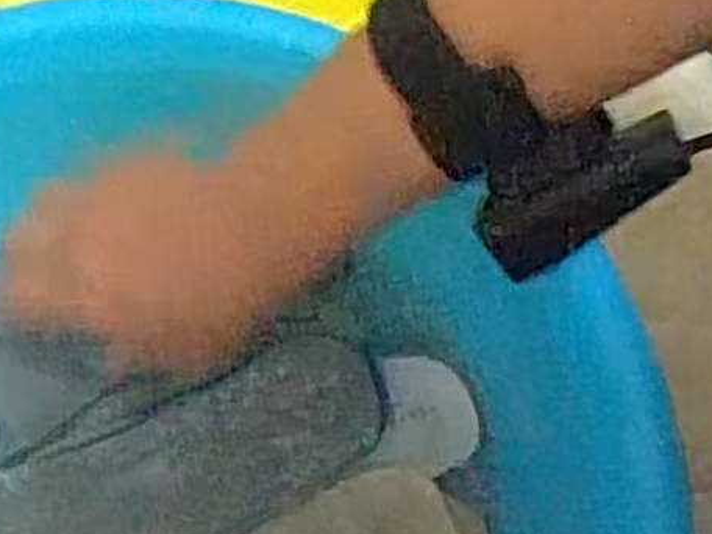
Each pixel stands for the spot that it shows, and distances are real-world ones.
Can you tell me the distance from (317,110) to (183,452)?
0.214 metres

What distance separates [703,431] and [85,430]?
0.307m

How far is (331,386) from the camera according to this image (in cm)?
52.0

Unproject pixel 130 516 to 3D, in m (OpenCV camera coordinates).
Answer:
(-0.105, 0.116, 0.504)

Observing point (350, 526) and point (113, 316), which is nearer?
point (113, 316)

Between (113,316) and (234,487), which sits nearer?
(113,316)

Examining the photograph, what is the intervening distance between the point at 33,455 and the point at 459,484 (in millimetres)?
198

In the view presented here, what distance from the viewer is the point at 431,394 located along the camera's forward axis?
515 mm

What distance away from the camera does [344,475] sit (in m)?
0.513

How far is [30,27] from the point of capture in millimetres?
466

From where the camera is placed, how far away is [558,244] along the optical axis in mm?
375

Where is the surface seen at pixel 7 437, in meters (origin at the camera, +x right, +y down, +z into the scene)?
(-0.163, 0.080, 0.505)

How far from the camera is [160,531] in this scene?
0.503 meters

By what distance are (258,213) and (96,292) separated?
7.1 centimetres

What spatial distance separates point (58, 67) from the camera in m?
0.478

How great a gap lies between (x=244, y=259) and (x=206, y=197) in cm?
2.5

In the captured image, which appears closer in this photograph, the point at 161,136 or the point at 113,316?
the point at 113,316

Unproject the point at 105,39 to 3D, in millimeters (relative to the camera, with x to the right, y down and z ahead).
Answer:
(-108, -97, 472)

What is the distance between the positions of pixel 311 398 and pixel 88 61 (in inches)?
7.24

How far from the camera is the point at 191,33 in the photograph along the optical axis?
0.472 metres

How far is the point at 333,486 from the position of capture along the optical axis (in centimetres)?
51.2
